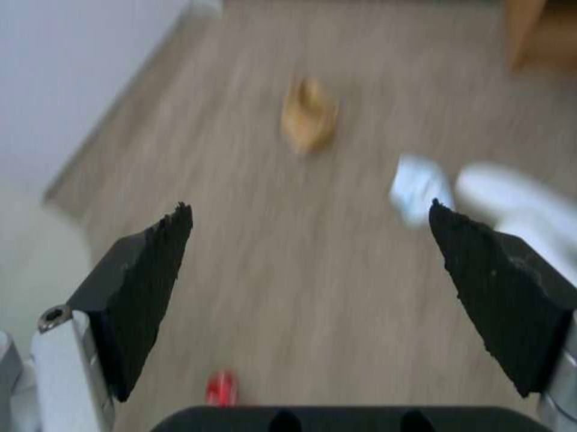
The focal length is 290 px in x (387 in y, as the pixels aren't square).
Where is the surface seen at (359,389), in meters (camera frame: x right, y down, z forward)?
(0.115, 0.217, 0.481)

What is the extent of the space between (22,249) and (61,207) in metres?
0.11

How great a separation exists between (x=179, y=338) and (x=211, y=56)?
0.75 metres

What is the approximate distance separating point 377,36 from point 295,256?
0.66m

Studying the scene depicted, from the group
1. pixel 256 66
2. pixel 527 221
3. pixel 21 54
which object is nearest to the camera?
pixel 527 221

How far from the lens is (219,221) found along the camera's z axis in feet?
2.22

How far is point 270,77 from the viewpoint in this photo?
91.5cm

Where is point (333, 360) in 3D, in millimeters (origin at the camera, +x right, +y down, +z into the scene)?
(76, 190, 508)

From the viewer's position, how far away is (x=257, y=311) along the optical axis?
565 mm

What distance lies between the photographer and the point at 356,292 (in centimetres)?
55.9

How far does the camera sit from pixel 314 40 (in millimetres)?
980

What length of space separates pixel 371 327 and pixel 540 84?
26.98 inches

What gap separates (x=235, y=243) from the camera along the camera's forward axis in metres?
0.64

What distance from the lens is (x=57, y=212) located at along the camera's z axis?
749 millimetres

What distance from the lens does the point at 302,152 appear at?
748mm

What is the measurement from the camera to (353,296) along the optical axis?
21.87 inches

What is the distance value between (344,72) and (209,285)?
60.9 cm

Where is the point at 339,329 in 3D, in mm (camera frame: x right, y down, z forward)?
(91, 156, 530)

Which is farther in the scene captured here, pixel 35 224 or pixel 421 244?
pixel 35 224

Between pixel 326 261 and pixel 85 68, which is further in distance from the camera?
pixel 85 68

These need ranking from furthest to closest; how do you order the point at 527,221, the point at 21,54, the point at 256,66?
the point at 256,66 > the point at 21,54 > the point at 527,221

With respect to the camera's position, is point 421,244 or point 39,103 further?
point 39,103

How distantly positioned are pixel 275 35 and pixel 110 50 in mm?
522
